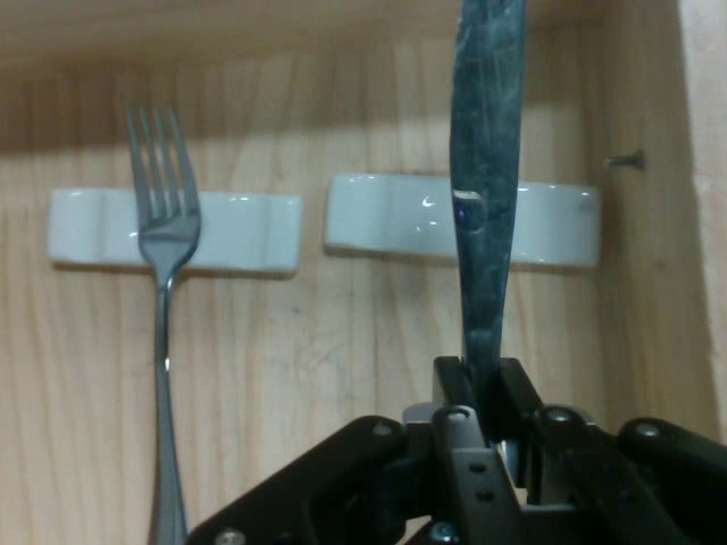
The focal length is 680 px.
depth of the fork seen at x=161, y=228 - 310 mm
3D dist the fork seen at x=161, y=228 to the point at x=73, y=214 - 44 mm
depth at the point at x=35, y=340 - 323 mm
distance from camera to the point at x=575, y=173 - 302 mm
estimated 3D distance, the point at x=35, y=340 to the point at x=575, y=173 - 257 mm
